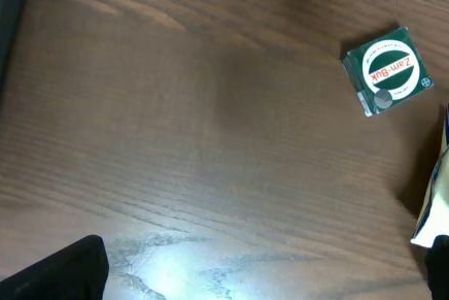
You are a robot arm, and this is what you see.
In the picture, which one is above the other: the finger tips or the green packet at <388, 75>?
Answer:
In the picture, the green packet at <388, 75> is above the finger tips.
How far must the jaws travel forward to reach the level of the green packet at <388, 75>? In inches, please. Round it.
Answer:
About 9 inches along the axis.
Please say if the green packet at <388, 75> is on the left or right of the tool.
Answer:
right
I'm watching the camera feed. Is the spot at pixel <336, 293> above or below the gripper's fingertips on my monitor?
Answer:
The spot at pixel <336, 293> appears below the gripper's fingertips in the picture.
